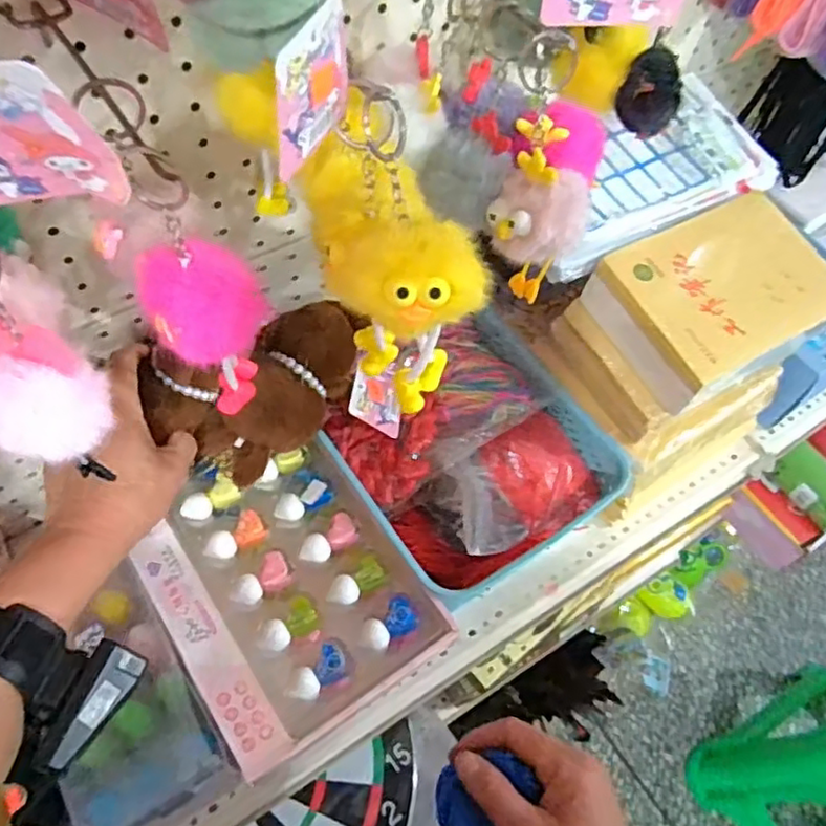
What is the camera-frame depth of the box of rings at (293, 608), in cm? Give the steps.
Edges: (195, 477), (355, 711)
Actual size parallel to the image plane: about 21.6 cm
Apparent size = sqrt((355 - 195)^2 + (711 - 477)^2) = 283 px
Focal length: about 700 px
Depth = focal length * actual size / apparent size = 700 * 21.6 / 283 = 53.4 cm
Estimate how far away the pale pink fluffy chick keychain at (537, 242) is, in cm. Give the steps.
Edges: (525, 171), (526, 302)
Actual size parallel to the image plane: about 7.8 cm
Apparent size = sqrt((526 - 525)^2 + (302 - 171)^2) = 131 px
Depth = focal length * actual size / apparent size = 700 * 7.8 / 131 = 41.7 cm
